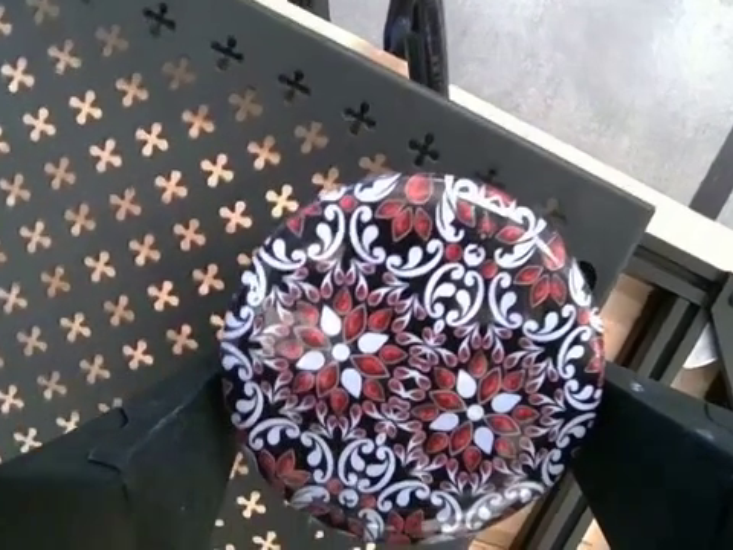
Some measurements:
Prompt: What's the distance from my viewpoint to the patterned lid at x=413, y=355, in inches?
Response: Roughly 3.0 in.

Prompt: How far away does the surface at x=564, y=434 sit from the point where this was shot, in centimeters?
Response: Roughly 7.9 cm.

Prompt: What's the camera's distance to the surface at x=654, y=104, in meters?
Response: It's about 1.018 m away.

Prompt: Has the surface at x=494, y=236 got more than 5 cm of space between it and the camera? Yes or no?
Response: yes

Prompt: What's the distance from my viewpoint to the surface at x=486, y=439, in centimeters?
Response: Roughly 7.8 cm.

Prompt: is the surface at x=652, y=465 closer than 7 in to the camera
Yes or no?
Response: yes

